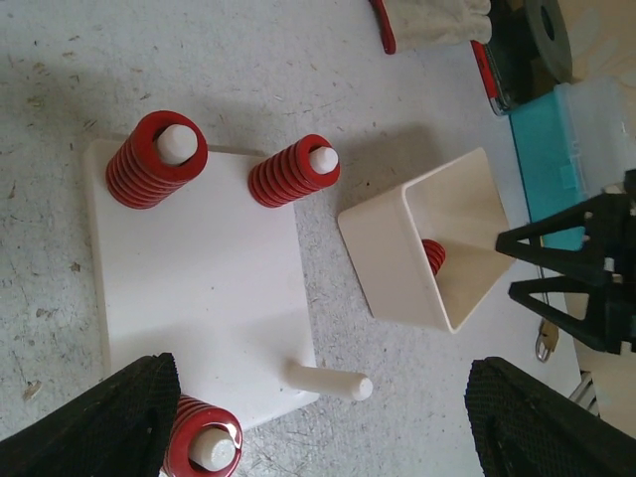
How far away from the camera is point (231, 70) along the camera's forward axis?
0.856ft

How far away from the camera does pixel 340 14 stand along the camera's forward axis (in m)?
0.35

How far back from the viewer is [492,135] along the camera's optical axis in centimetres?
54.1

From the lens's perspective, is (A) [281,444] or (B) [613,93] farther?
(B) [613,93]

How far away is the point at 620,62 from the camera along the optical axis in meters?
0.61

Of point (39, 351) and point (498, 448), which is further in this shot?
point (39, 351)

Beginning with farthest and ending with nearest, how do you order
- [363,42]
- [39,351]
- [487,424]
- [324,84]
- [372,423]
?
[363,42] → [324,84] → [372,423] → [39,351] → [487,424]

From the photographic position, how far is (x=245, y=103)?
0.27m

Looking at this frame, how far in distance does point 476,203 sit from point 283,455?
0.26 meters

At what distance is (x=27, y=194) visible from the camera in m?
0.17

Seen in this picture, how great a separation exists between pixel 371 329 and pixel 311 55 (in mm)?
229

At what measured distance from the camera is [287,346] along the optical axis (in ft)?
0.79

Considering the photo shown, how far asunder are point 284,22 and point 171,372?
0.960 ft

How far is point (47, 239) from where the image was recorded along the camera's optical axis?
0.580 ft

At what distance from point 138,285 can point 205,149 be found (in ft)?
0.26

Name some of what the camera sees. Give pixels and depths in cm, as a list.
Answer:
- plate (199, 288): 21.2 cm

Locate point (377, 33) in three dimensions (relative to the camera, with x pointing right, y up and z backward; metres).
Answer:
(0.053, 0.211, -0.386)

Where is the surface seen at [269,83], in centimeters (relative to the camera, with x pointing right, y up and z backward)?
(-4.0, 11.6, -28.2)
